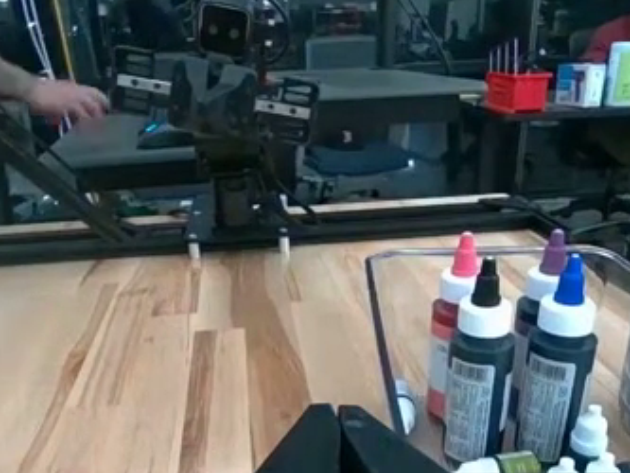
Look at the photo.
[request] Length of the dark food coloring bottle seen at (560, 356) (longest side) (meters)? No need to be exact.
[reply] 0.11 m.
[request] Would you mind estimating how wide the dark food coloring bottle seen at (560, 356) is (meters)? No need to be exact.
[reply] I'd estimate 0.03 m.
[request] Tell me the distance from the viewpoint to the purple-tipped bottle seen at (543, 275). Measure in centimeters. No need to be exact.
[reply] The camera is 36 cm from the purple-tipped bottle seen at (543, 275).
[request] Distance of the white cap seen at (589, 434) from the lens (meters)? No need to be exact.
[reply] Approximately 0.33 m.
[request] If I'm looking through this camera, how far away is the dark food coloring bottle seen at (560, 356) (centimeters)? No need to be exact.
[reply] Its depth is about 33 cm.
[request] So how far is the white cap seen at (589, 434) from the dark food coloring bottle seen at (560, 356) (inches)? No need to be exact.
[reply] It's about 2 in.
